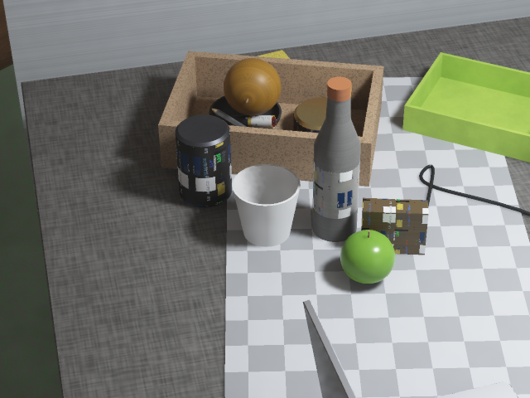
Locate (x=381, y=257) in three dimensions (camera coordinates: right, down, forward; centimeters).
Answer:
(14.5, 7.3, 150.2)

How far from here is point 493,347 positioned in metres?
1.451

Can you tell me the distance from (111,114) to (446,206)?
1.774ft

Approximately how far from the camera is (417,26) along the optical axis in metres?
2.242

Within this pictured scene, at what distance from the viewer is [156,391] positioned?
1.403 meters

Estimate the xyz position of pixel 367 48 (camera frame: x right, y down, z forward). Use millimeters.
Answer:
(169, -249, 1995)

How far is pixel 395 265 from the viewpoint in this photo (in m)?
1.568

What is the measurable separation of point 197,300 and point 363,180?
1.053 ft

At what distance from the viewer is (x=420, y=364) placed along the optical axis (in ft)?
4.692

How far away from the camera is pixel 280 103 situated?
1.862 m

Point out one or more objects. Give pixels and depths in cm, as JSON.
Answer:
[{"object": "can", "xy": [204, 160], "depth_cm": 161.2}]

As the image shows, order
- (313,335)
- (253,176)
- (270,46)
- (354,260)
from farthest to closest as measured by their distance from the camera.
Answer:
1. (270,46)
2. (253,176)
3. (354,260)
4. (313,335)

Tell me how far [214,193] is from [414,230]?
0.282 meters

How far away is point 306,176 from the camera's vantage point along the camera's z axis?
170.6cm

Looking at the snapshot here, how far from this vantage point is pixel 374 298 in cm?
152.1

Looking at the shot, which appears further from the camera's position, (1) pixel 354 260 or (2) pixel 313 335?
(1) pixel 354 260

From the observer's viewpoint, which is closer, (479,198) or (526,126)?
(479,198)

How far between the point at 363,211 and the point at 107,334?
0.359m
